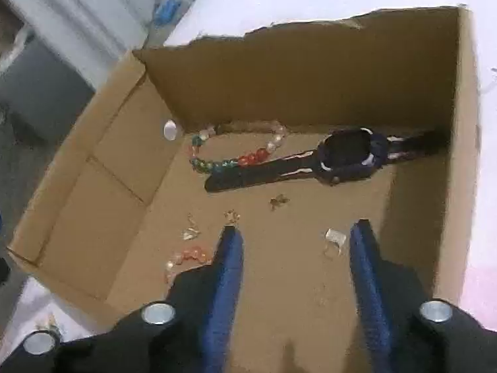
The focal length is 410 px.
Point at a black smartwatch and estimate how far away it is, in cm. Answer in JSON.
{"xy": [354, 152], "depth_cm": 30.3}
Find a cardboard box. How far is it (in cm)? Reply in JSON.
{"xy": [101, 227], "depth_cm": 32.5}
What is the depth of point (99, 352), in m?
0.07
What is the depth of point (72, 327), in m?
0.32
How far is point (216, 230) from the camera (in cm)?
32.7
